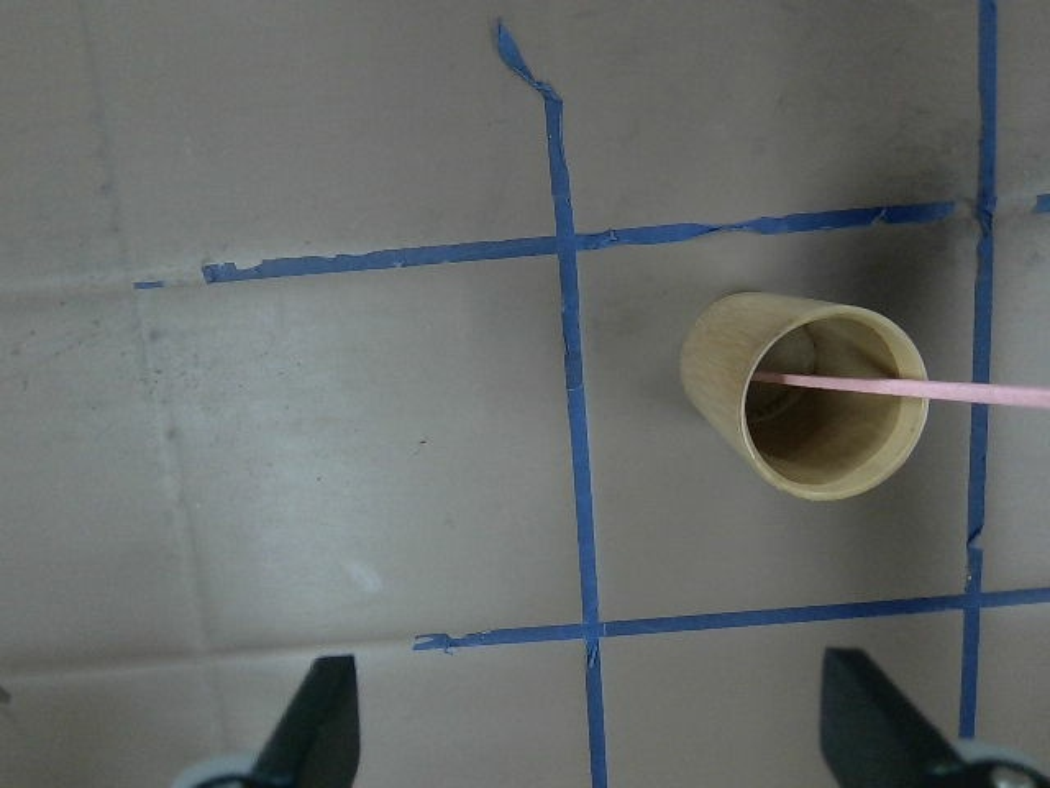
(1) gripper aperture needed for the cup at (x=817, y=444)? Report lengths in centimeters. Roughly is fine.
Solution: Best guess: 8 centimeters.
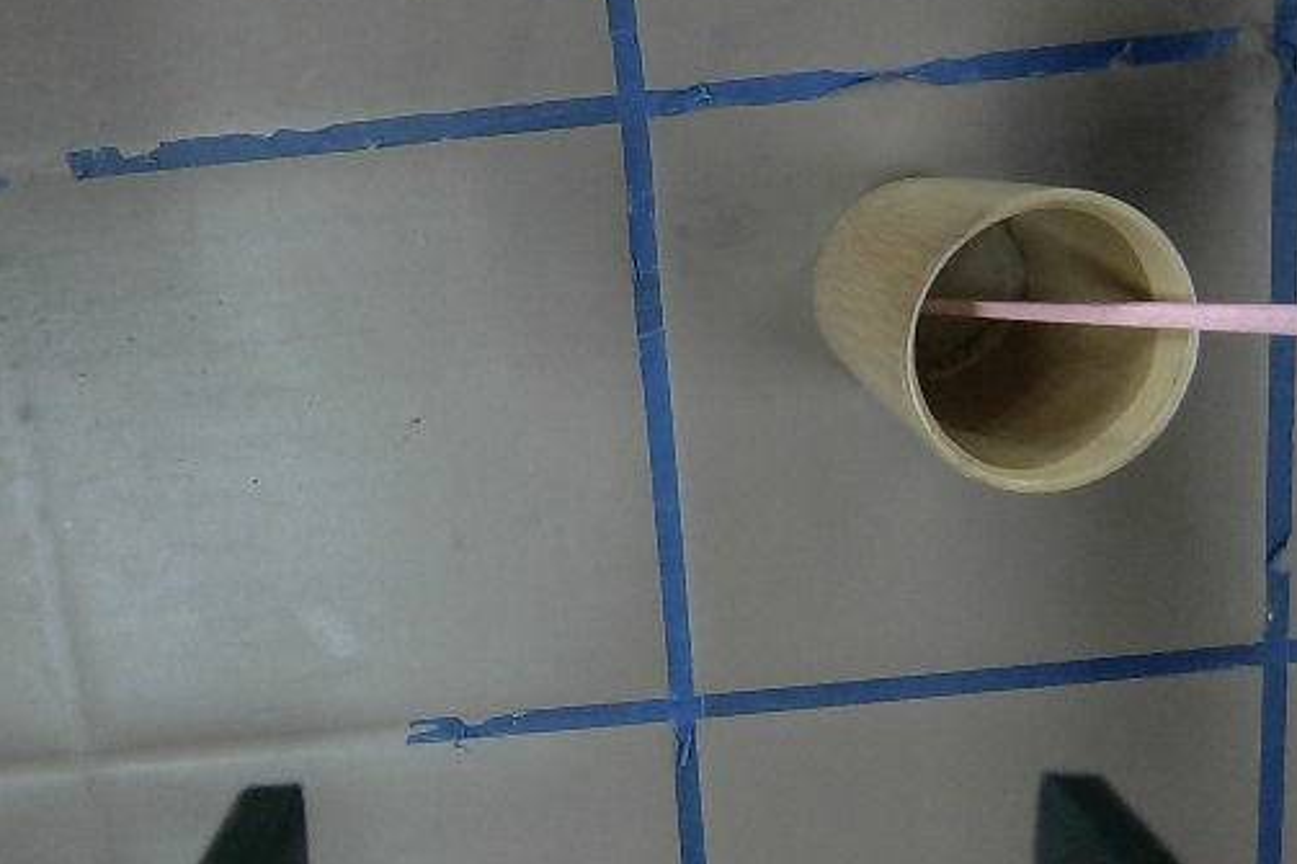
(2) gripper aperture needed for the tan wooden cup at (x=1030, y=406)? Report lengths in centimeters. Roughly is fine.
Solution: Best guess: 8 centimeters.
